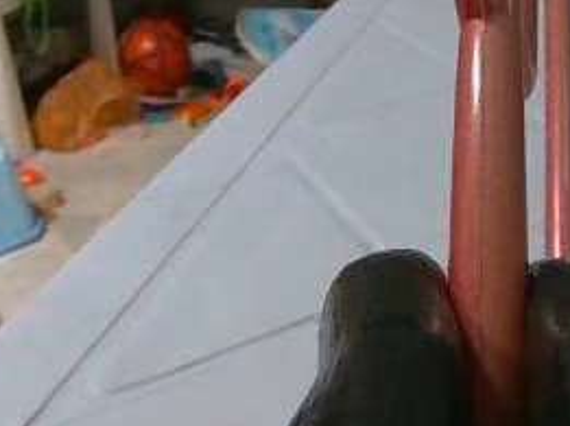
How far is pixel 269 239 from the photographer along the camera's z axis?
27.3cm

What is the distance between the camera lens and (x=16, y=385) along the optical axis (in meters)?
0.212

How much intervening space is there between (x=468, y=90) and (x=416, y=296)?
0.097 ft

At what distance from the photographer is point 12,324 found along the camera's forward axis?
0.232 metres

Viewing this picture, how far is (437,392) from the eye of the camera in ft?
0.224

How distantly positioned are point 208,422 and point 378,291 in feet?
0.429

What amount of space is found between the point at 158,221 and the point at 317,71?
0.150 m

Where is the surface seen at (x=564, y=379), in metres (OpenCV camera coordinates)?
(0.023, 0.013, 0.070)

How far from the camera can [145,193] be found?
0.295 m

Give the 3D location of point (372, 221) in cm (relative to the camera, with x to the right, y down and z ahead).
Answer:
(2.8, 0.3, 28.3)

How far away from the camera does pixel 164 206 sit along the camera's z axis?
0.950 ft

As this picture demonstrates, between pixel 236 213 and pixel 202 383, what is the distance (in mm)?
84

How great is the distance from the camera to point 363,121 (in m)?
0.357

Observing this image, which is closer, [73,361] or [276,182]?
[73,361]

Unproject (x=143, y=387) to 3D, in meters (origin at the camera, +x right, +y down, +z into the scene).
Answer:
(-0.032, 0.040, 0.212)

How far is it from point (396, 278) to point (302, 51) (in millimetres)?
355

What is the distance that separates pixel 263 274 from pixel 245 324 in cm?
2.5

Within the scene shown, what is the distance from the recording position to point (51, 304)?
9.44 inches

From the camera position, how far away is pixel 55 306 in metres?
0.239
